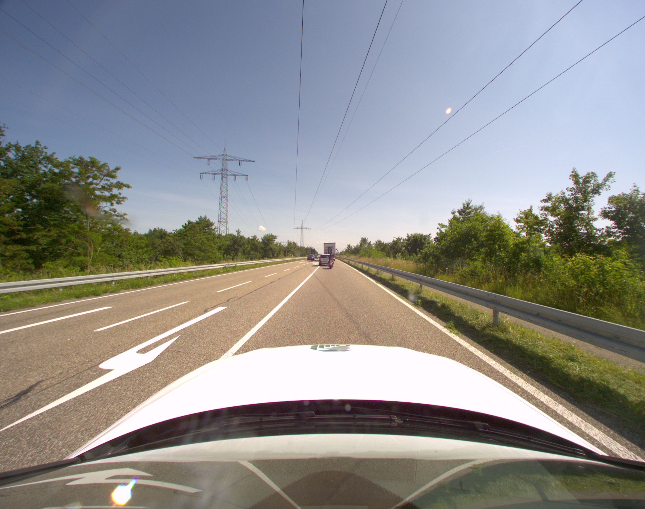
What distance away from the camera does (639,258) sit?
10045mm

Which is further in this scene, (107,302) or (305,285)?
(305,285)

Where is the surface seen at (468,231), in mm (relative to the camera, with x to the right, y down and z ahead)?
(9025, -1353, 15366)

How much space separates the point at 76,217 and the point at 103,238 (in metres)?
5.23

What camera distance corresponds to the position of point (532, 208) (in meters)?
13.1

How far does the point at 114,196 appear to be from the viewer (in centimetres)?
1731

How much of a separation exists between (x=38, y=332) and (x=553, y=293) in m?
13.2

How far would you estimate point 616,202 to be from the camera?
1005cm

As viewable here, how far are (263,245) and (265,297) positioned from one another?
47.7 m

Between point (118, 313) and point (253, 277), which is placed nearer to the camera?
point (118, 313)

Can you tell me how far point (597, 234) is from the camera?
9.98m

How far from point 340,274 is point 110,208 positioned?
18.7 meters

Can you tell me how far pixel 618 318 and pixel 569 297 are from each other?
5.17 feet

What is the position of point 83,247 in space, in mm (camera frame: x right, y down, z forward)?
(-21100, -458, 20950)

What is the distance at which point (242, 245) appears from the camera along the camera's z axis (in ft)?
130

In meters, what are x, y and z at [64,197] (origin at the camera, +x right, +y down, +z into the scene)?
(-20.47, -4.32, 18.83)

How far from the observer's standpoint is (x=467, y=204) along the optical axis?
86.2 feet

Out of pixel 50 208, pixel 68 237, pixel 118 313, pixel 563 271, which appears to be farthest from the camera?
pixel 68 237

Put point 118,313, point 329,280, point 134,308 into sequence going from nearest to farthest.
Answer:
point 118,313 → point 134,308 → point 329,280

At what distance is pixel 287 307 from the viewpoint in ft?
22.8

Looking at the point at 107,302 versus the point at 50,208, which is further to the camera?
the point at 50,208

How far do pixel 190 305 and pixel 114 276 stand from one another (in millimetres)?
6180

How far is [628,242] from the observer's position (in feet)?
32.3
